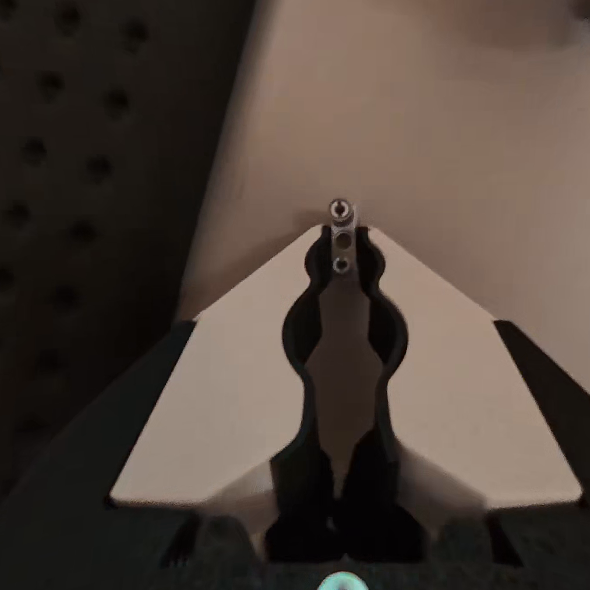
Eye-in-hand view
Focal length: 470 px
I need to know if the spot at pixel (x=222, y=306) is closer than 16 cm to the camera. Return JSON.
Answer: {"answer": true}
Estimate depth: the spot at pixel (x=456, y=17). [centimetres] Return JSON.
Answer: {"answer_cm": 14.7}
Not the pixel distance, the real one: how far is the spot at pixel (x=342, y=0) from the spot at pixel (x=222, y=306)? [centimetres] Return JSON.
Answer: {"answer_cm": 12.0}
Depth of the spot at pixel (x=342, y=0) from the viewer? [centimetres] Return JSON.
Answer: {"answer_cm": 15.6}
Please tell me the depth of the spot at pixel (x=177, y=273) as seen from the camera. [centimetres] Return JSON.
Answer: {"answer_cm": 16.6}
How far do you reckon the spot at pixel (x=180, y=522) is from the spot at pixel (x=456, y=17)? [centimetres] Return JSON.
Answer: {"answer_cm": 16.2}
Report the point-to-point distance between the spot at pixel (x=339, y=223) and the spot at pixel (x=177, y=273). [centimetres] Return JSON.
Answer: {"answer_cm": 5.8}
